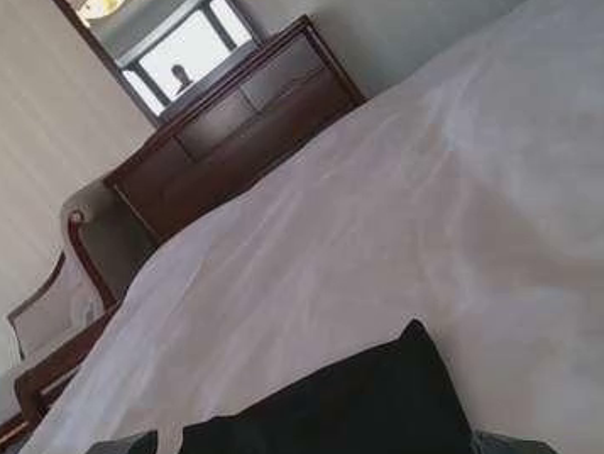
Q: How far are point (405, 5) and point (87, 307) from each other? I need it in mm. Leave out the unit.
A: 2038
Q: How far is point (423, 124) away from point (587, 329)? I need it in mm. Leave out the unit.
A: 542
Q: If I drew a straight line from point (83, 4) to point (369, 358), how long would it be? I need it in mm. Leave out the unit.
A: 3236
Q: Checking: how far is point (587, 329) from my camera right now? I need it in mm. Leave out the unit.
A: 310
